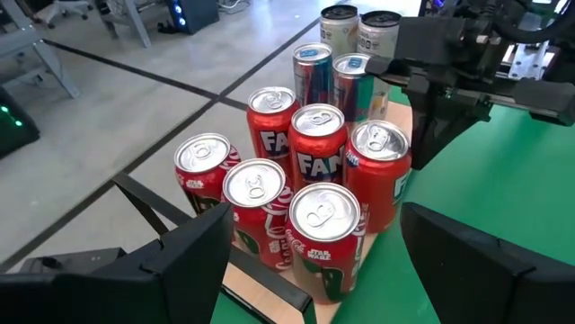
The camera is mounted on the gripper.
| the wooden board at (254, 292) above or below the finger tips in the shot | below |
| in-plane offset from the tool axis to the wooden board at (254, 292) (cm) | left by 5, then down by 17 |
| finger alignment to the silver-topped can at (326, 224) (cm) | right by 2, then down by 6 |
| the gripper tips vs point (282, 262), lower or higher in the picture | higher |
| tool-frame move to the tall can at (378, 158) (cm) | right by 7, then down by 3, then forward by 15 |
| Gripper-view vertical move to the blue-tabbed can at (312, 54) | up |
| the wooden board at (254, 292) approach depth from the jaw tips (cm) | 14 |
